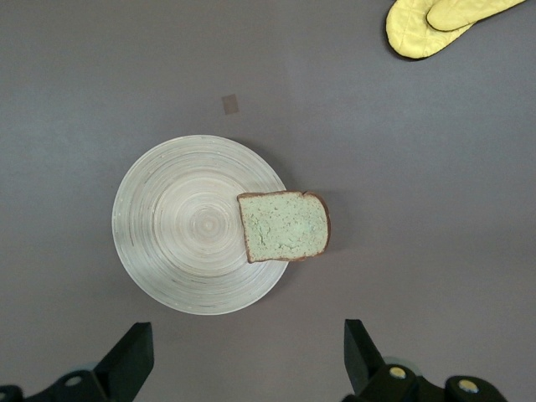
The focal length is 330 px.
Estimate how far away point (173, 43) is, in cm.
52.2
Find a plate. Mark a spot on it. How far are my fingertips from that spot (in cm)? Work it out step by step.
Where the fingertips would meet: pixel (250, 327), depth: about 16.4 cm
Plate: pixel (180, 226), depth: about 56.0 cm
Forward = object depth - fingertip depth = 56.0 - 16.4 = 39.6 cm
Right of the fingertips: about -14.5 cm
Down from the fingertips: about -2.5 cm
Total distance = sqrt(forward^2 + right^2 + down^2) = sqrt(39.6^2 + (-14.5)^2 + (-2.5)^2) = 42.2 cm
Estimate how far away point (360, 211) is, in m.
0.55
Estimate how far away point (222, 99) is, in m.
0.53
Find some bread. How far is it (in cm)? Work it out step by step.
Pixel: (285, 226)
Opposite edges: (244, 228), (329, 223)
Apparent span = sqrt((329 - 244)^2 + (228 - 223)^2) = 85 px
Actual span: about 13.8 cm
Depth = focal length * actual span / apparent span = 330 * 13.8 / 85 = 53.6 cm
